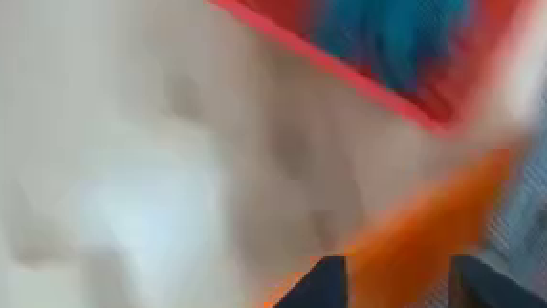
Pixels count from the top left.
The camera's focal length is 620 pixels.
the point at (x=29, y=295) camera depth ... 10.4 inches.
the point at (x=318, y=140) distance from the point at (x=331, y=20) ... 2.0 inches.
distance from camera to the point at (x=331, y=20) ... 9.4 inches.
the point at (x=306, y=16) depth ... 9.8 inches.
